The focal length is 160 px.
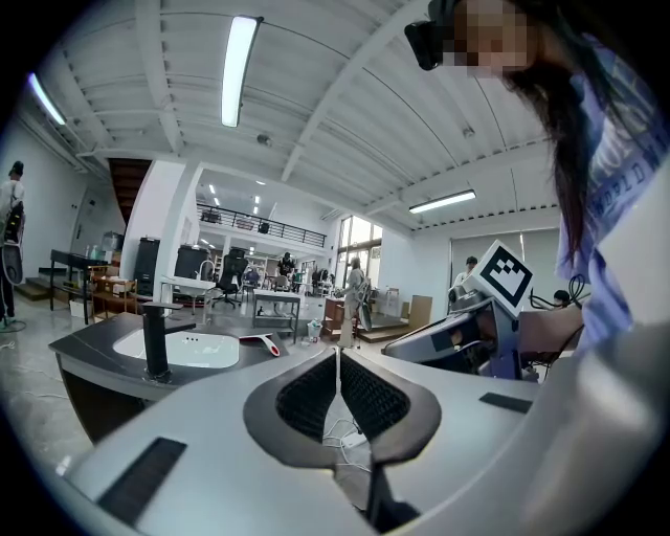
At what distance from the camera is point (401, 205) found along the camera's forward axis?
3138 mm

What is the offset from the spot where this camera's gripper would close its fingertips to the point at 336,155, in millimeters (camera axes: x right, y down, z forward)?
(-28, -1722, 1904)

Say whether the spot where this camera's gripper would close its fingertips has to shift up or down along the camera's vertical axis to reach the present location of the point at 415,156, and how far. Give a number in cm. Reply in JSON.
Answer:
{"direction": "up", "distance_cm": 159.7}

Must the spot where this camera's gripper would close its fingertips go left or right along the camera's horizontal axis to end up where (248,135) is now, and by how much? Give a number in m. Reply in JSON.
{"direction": "left", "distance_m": 1.250}

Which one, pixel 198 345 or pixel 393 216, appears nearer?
pixel 198 345

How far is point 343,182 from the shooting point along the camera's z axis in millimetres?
2670

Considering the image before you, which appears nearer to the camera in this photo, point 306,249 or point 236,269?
point 236,269

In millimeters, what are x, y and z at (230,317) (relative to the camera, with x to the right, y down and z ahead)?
(-1713, 768, 2201)

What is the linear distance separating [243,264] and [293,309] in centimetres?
129.3

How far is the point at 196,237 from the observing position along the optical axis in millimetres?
4227

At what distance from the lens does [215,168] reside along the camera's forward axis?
1.948m

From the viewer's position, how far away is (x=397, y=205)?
10.456ft

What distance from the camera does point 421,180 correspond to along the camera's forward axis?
2220 mm

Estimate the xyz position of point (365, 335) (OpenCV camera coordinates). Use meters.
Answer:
(0.548, 1.293, 2.958)

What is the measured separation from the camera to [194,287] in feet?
5.364

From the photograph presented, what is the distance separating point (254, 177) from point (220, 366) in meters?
2.879

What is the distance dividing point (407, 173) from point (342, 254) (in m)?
3.738

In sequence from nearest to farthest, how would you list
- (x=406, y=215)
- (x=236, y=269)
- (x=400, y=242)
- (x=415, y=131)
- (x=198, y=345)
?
(x=198, y=345) → (x=415, y=131) → (x=236, y=269) → (x=406, y=215) → (x=400, y=242)

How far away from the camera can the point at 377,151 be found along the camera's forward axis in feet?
5.962

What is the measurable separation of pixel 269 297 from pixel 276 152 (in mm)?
2215

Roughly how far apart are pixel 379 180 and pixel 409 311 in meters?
3.430

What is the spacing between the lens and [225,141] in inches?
66.71

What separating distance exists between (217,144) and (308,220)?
3.700 metres

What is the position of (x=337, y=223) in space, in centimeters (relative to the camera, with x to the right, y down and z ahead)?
(-1.2, -172.0, 572.7)

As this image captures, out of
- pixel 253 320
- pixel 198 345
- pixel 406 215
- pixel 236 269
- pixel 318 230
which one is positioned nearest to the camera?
pixel 198 345

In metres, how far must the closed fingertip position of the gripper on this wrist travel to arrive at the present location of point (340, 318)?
2.788

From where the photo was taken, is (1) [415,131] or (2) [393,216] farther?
(2) [393,216]
